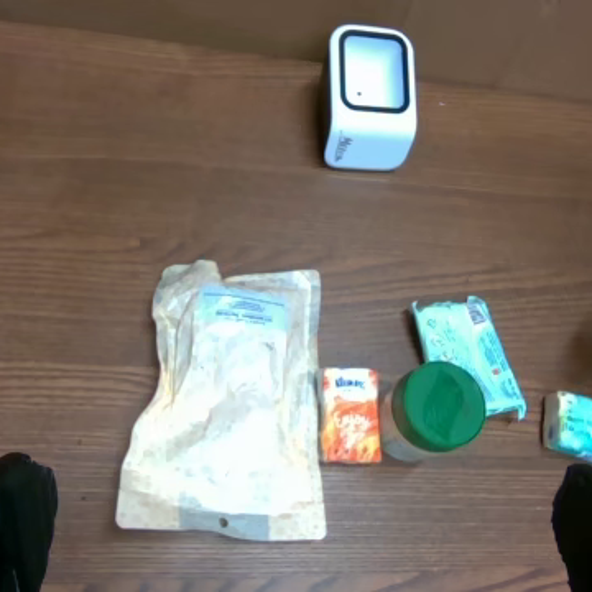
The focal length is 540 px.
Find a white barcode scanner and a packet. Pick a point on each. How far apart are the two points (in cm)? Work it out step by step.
White barcode scanner: pixel (369, 68), depth ≈ 52.9 cm
Packet: pixel (351, 443), depth ≈ 42.7 cm
Difference in the image plane ≈ 34.5 cm
Depth difference = 52.9 - 42.7 = 10.2 cm
Straight-line distance = √(difference in the image plane² + depth difference²) = √(34.5² + 10.2²) = 36.0 cm
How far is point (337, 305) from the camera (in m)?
0.506
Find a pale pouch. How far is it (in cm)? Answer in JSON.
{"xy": [222, 461], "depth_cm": 40.4}
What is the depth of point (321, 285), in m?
0.511
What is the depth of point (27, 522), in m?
0.091
